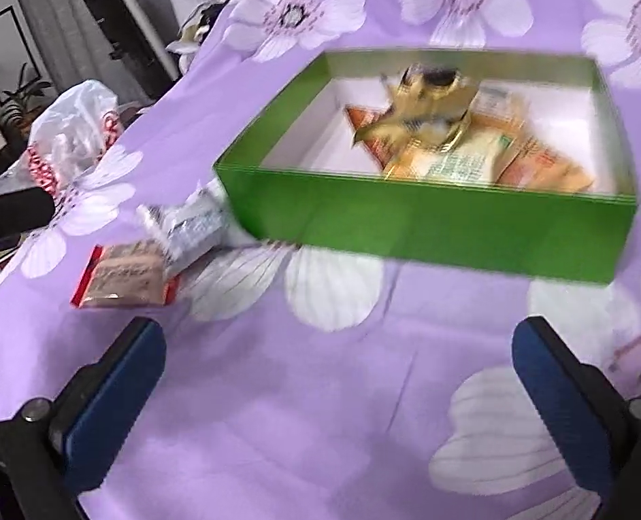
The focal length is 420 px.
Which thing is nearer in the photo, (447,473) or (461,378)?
(447,473)

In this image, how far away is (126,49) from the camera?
1161 millimetres

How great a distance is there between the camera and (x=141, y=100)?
1.65 m

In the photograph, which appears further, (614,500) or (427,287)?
(427,287)

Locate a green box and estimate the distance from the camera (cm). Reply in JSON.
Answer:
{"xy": [430, 226], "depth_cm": 23.7}

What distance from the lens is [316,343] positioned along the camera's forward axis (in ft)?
0.80

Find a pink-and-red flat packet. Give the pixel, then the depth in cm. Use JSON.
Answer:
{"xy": [124, 277], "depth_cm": 30.2}

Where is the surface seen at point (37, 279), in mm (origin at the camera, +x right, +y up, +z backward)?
(-276, -29, -340)

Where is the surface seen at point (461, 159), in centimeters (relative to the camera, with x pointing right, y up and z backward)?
(8.6, 6.0, -24.0)

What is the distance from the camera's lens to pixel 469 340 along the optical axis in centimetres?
22.0

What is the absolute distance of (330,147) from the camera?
381 millimetres

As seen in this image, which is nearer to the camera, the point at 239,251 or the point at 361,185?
the point at 361,185

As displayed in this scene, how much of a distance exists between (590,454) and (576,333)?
0.538 ft

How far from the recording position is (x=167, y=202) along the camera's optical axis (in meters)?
0.38

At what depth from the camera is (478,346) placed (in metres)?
0.22

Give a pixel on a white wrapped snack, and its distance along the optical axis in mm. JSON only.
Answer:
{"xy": [188, 226], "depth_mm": 283}

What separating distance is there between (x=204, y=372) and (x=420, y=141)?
0.643ft

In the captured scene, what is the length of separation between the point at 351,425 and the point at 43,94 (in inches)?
97.17

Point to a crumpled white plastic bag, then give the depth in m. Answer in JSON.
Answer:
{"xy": [73, 138], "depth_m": 0.722}

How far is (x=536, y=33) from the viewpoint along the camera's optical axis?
0.45 metres

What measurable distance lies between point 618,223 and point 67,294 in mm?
404
